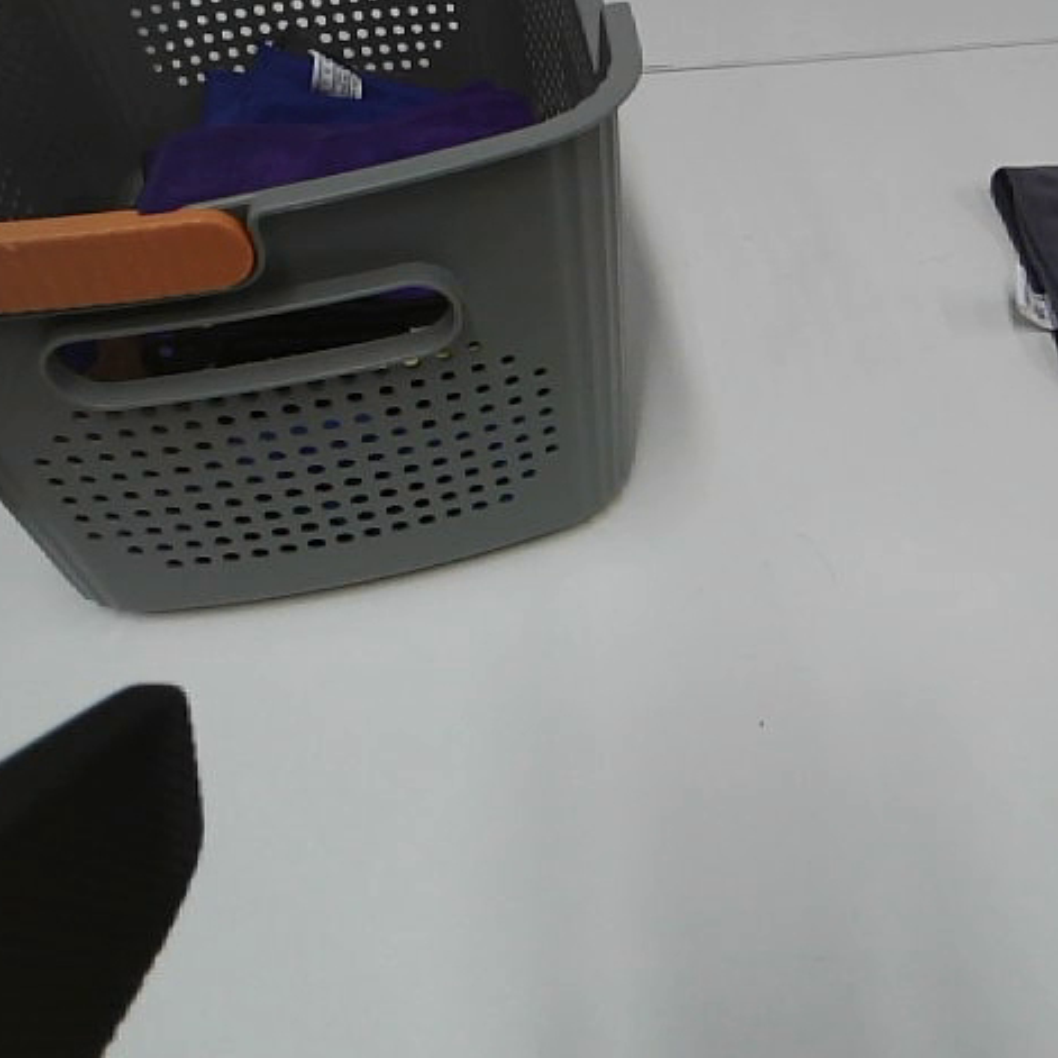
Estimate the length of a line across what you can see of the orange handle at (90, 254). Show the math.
Actual size ≈ 2.3 cm
Edges: (87, 213), (95, 307)
Apparent size = √((95 − 87)² + (307 − 213)²) = 94 px
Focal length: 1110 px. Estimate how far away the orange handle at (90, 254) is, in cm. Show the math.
Depth = focal length × actual size ÷ apparent size = 1110 × 2.3 ÷ 94 = 27.2 cm
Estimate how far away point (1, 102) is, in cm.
44.9
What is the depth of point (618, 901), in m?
0.339
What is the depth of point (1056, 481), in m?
0.432
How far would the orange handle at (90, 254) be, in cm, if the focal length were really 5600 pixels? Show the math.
Depth = focal length × actual size ÷ apparent size = 5600 × 2.3 ÷ 94 = 137.0 cm
